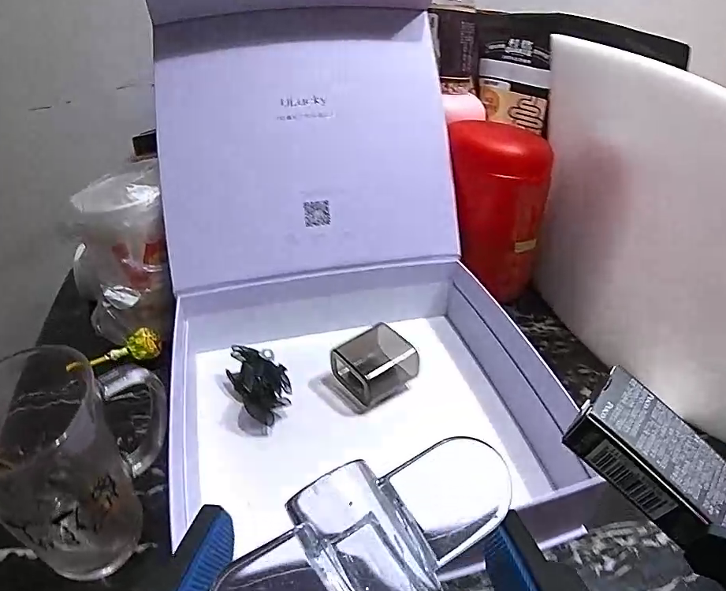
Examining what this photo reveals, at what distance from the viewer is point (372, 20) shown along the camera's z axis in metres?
0.361

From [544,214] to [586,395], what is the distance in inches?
6.79

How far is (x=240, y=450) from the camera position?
29.0 cm

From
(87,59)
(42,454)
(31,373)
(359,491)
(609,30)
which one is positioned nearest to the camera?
(359,491)

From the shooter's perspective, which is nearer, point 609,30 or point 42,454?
point 42,454

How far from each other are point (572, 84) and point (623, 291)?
0.172 meters

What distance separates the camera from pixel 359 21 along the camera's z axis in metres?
0.359

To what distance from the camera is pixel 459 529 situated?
0.098 meters

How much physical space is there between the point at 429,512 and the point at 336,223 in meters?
0.286

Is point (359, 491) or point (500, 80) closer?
point (359, 491)

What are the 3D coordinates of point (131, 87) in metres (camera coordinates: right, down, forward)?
(-0.248, -0.241, 0.456)

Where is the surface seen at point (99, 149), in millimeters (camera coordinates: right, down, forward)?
(-295, -180, 480)

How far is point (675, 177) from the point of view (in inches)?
11.04

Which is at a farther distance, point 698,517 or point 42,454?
point 42,454

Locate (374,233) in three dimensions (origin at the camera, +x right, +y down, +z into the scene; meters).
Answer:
(0.009, -0.048, 0.372)

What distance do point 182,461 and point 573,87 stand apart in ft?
1.273

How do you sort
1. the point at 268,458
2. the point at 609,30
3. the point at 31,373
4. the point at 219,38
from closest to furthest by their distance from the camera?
the point at 31,373
the point at 268,458
the point at 219,38
the point at 609,30

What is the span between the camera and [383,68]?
36.5cm

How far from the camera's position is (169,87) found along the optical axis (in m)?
0.329

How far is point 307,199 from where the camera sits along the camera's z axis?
35.8 centimetres

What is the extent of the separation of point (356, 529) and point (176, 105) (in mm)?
340

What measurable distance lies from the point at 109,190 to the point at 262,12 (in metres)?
0.185

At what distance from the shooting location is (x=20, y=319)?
0.548m
